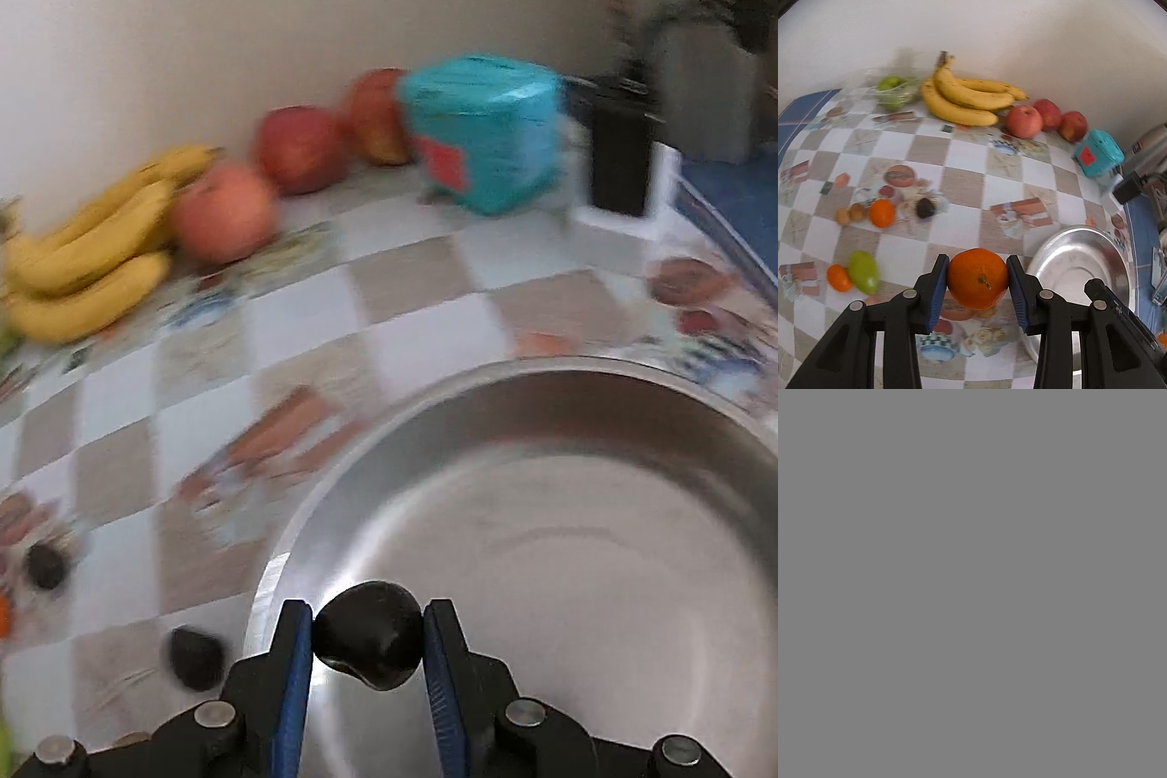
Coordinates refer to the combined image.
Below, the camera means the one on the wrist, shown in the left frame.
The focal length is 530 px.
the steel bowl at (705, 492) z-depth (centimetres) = 18.5
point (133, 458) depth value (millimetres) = 278
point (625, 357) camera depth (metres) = 0.239
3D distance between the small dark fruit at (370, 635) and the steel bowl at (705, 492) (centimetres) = 15.7
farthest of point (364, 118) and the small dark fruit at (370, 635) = point (364, 118)
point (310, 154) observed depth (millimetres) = 363
